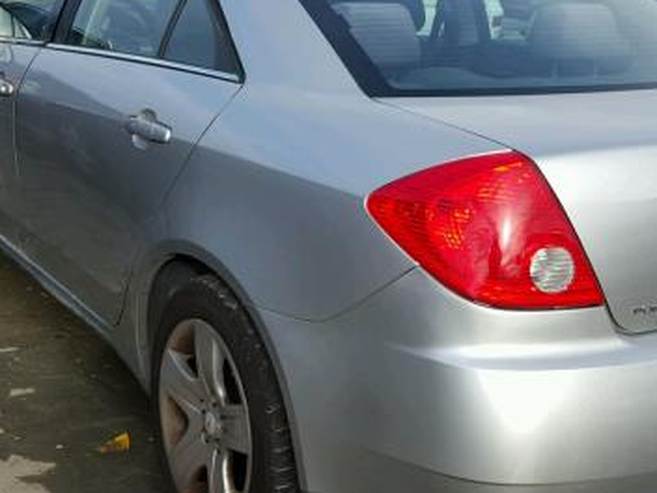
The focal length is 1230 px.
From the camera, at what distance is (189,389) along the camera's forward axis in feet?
9.56

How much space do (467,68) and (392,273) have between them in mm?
733

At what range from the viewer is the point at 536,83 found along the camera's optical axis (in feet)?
9.14

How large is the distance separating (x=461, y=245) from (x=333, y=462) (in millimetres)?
532

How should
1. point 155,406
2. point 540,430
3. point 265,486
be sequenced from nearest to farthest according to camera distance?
point 540,430 < point 265,486 < point 155,406

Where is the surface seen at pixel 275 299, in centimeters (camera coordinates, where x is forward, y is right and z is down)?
(251, -11, 11)

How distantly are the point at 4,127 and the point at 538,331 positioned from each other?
236cm

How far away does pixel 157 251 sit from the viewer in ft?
9.81

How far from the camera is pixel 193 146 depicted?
2.86m

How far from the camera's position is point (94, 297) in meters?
3.50

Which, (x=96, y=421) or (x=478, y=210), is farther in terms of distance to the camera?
(x=96, y=421)

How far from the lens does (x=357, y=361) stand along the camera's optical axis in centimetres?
233

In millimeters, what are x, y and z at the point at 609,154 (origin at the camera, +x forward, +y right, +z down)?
(2303, 533, -175)

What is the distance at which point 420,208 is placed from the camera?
2258 millimetres

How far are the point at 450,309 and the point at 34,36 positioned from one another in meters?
2.30

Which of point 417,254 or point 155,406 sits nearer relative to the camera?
point 417,254

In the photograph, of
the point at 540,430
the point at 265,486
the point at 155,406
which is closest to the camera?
the point at 540,430

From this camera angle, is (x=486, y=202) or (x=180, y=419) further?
(x=180, y=419)

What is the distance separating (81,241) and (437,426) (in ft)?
5.24

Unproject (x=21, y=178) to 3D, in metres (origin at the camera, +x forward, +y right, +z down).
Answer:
(3.94, -0.96, -0.21)

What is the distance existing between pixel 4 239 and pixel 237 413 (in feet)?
6.07

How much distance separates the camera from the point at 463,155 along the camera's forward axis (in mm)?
2285

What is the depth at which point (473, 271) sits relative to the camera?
2.22m
